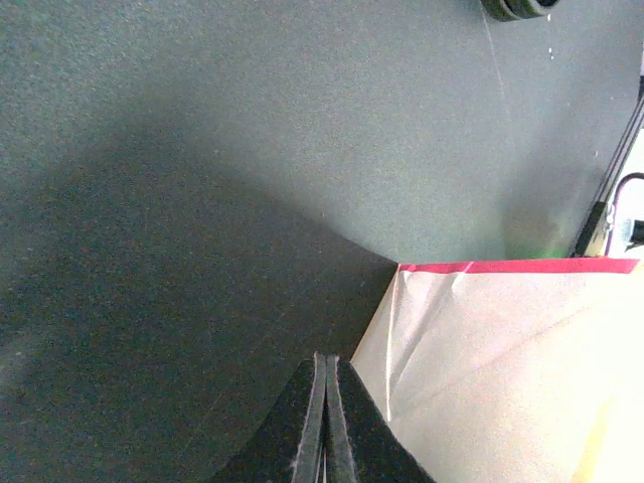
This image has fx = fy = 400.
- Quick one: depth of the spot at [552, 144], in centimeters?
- 29.5 cm
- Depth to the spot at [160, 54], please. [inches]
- 3.5 in
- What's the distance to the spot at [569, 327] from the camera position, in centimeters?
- 9.9 cm
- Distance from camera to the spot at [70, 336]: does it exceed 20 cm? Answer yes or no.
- No
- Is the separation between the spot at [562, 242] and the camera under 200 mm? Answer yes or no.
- No
